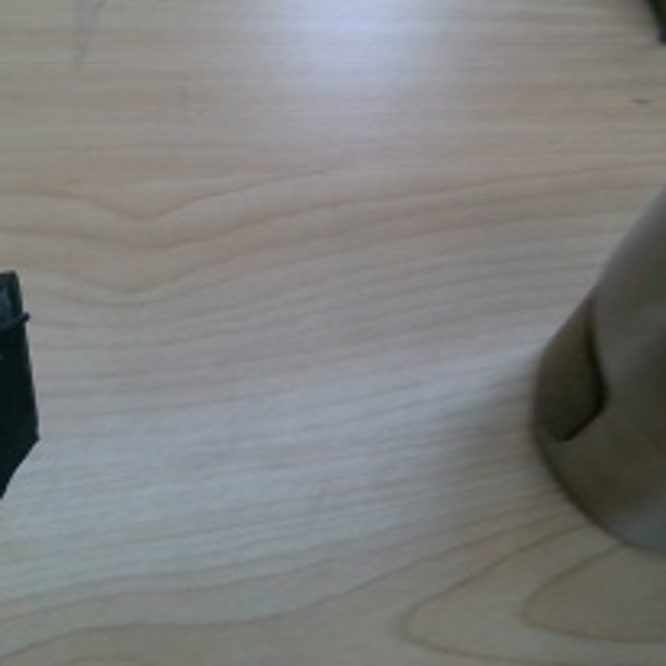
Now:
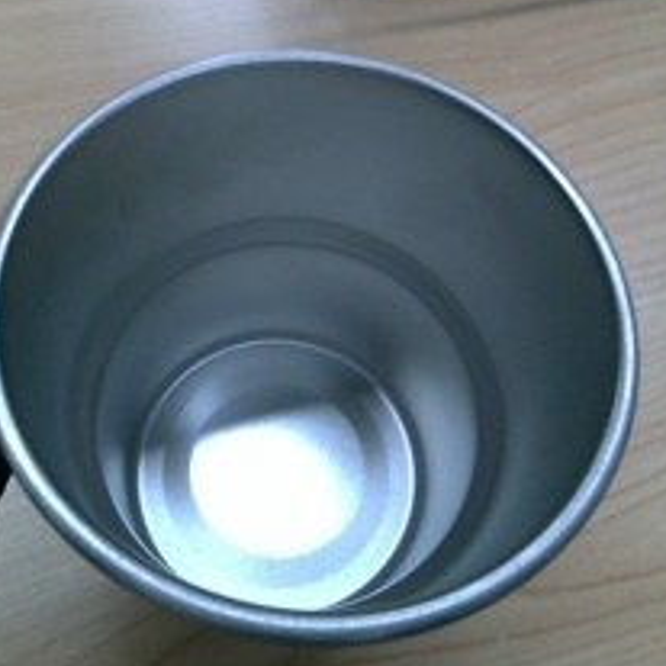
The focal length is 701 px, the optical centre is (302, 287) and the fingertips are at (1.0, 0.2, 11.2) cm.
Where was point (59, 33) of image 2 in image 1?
[426, 50]
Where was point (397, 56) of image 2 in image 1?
out of view
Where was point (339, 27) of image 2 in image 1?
[659, 72]
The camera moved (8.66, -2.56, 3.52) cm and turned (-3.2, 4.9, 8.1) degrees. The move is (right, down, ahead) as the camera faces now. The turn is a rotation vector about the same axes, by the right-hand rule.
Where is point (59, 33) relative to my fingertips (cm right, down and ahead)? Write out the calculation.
In image 1: (426, 50)
Lens distortion: small
Without the rotation = (426, 50) rotated by (3.2, -4.9, -8.1) degrees = (329, -3)
Parallax in x = 329 - 59 = 270 px
Pixels from centre = 329 - 302 = 27 px
Depth = (focal length * move right - pixels from centre * move ahead) / parallax = (701 * 8.66 - 27 * 3.52) / 270 = (6070.66 - 95.04) / 270 = 5975.62 / 270 = 22.1 cm
Right of the camera = (x - centre x) * depth / focal length = (59 - 302) * 22.1 / 701 = -7.7 cm
Down from the camera = (y - centre y) * depth / focal length = (33 - 287) * 22.1 / 701 = -8.0 cm
Offset = (right, down, depth) - fingertips = (-7.7, -8.0, 22.1) - (1.0, 0.2, 11.2) = (-8.7, -8.2, 10.9) cm
Would closing now pinch that exact spot? no
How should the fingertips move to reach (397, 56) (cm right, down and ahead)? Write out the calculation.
In image 1: out of view, so can't triangulate
Depth by eye ≈ 22.6 cm
Right of the camera = (x - centre x) * depth / focal length = (397 - 302) * 22.6 / 701 = 3.1 cm
Down from the camera = (y - centre y) * depth / focal length = (56 - 287) * 22.6 / 701 = -7.4 cm
Offset = (right, down, depth) - fingertips = (3.1, -7.4, 22.6) - (1.0, 0.2, 11.2) = (2.1, -7.6, 11.4) cm
Would closing now pinch that exact spot? no
